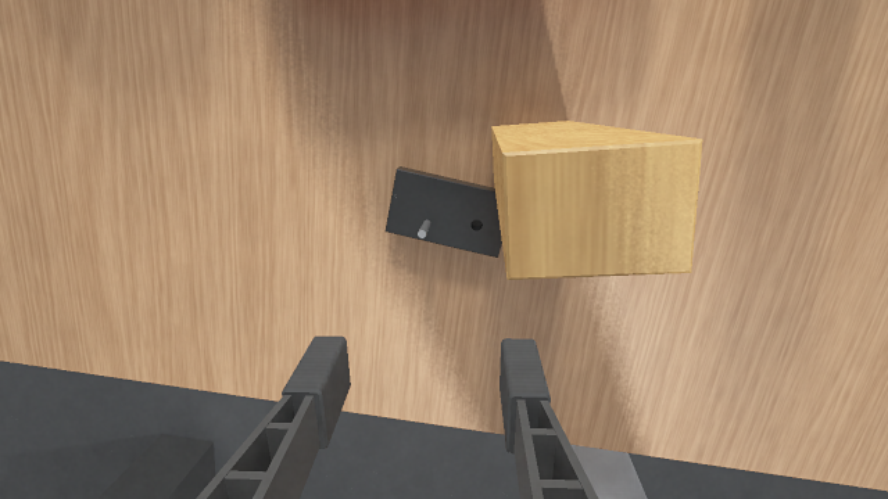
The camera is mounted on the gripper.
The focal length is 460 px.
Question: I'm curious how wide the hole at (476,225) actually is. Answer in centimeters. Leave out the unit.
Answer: 0.7

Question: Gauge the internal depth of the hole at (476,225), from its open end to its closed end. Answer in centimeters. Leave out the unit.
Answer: 1.0

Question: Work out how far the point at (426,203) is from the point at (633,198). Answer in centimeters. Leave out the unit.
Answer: 17.9

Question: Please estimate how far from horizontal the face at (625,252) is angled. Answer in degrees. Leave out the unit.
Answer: 0

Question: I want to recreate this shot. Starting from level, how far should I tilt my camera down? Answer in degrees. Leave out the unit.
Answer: 72

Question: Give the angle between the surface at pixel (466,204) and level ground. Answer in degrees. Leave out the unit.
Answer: 0

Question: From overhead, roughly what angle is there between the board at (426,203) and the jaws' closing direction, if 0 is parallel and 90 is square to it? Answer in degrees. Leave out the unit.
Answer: 13

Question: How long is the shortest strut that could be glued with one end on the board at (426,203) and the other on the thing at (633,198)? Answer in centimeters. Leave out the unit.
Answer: 0.5

